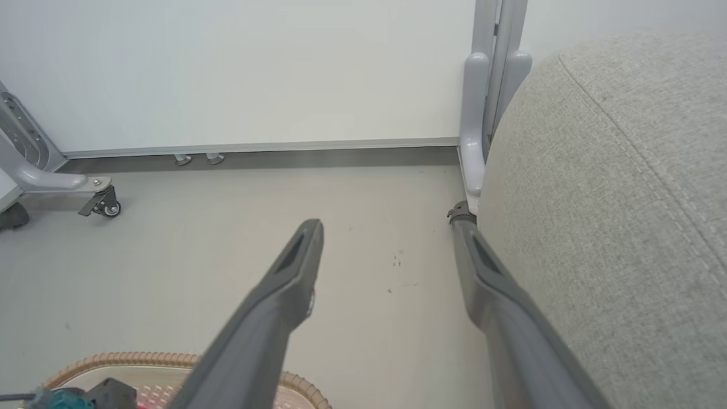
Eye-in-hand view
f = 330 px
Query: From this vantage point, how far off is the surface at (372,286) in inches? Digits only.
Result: 19.6
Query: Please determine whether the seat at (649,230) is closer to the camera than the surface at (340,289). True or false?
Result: True.
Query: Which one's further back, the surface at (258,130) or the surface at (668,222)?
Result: surface at (258,130)
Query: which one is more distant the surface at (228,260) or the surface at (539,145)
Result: surface at (228,260)
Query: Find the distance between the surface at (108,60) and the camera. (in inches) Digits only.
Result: 24.0
